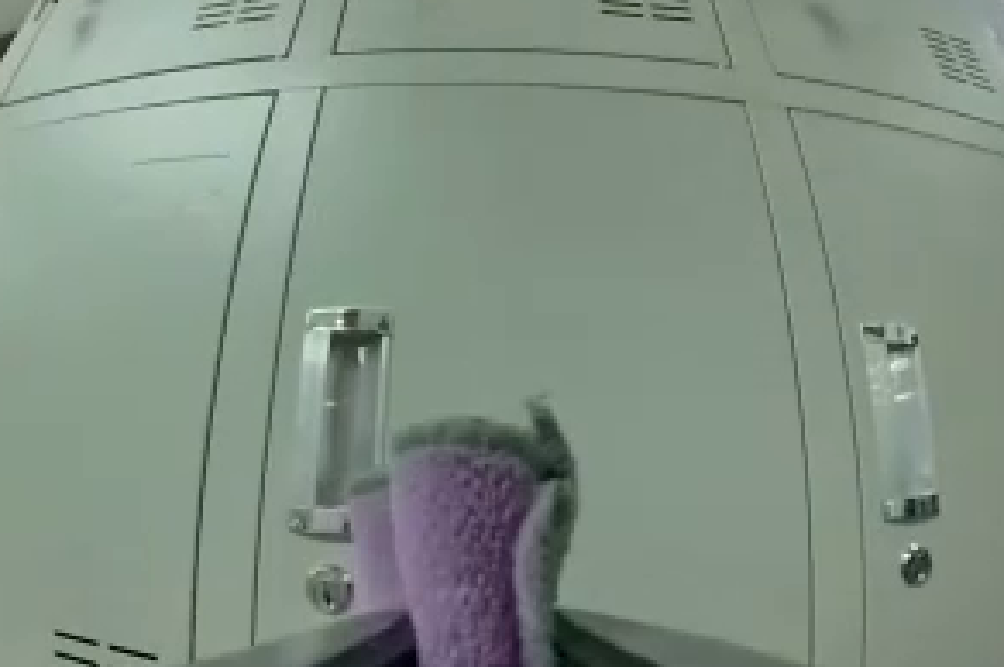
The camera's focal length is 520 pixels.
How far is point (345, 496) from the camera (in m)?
0.225
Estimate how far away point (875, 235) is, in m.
0.261
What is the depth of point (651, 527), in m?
0.221
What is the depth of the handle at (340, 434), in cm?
24.3
